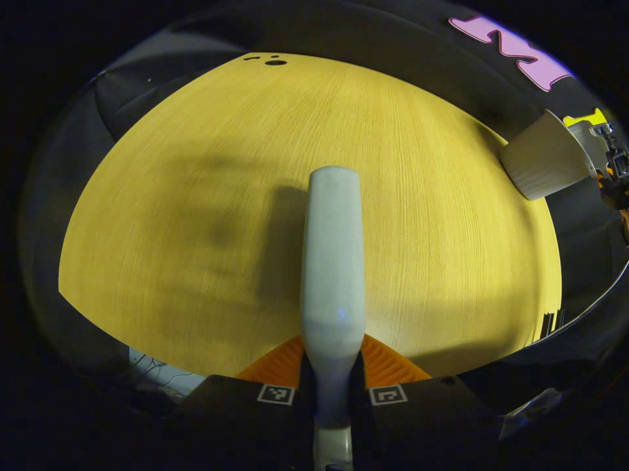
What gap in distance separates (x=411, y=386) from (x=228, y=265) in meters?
0.17

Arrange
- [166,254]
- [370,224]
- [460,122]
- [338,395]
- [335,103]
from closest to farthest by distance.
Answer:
[338,395]
[166,254]
[370,224]
[335,103]
[460,122]

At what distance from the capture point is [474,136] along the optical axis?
0.37 metres

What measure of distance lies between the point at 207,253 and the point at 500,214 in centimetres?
47.2

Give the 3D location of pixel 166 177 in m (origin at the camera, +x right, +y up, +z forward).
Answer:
(-0.173, 0.076, 0.191)

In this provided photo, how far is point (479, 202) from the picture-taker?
0.28m

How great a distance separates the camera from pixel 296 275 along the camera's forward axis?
0.18m

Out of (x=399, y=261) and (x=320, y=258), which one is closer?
(x=320, y=258)

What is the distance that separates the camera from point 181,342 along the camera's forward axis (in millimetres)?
144

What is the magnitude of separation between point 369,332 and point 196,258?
0.602ft

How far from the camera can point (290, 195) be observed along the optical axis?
210mm

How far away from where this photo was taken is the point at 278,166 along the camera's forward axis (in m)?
0.22

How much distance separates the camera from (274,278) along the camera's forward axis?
18.1 centimetres

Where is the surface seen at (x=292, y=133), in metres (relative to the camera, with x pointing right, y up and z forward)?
(-0.030, 0.150, 0.240)

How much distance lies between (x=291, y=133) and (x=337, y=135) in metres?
0.06

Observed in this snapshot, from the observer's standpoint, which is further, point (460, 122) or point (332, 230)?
point (460, 122)

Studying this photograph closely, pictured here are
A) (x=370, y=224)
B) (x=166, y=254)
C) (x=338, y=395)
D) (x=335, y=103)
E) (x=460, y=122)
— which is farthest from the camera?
(x=460, y=122)

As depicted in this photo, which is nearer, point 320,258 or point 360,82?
point 320,258

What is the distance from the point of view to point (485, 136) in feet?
1.29

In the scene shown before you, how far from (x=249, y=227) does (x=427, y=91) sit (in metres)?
0.64

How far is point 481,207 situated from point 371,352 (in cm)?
33.2

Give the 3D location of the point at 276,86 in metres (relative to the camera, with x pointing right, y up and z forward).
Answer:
(-0.073, 0.300, 0.276)

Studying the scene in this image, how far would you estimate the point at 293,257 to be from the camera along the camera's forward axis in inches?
7.49
